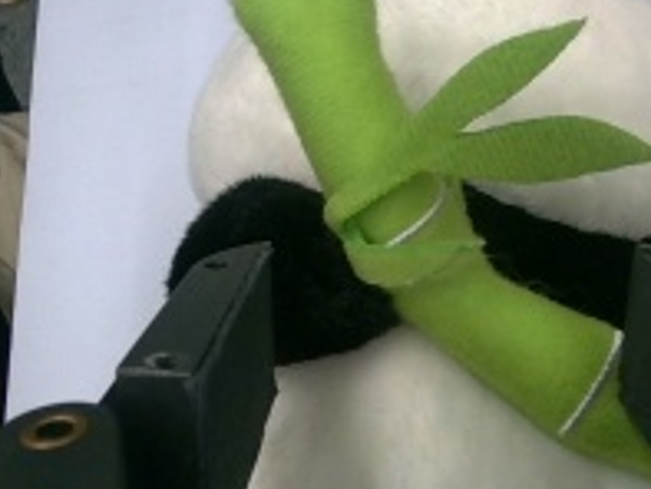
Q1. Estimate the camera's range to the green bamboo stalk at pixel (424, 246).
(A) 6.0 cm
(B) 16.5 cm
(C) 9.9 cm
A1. (C)

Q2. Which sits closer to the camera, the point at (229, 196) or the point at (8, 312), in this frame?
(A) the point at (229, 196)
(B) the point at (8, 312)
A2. (A)

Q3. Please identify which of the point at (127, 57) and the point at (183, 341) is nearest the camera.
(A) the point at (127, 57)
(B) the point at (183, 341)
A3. (B)

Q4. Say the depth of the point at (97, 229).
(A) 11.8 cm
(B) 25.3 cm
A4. (B)

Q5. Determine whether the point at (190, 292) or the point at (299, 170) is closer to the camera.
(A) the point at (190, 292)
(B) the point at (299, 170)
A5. (A)

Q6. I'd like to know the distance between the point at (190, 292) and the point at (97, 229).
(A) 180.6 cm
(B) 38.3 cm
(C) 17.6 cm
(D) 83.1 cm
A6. (C)

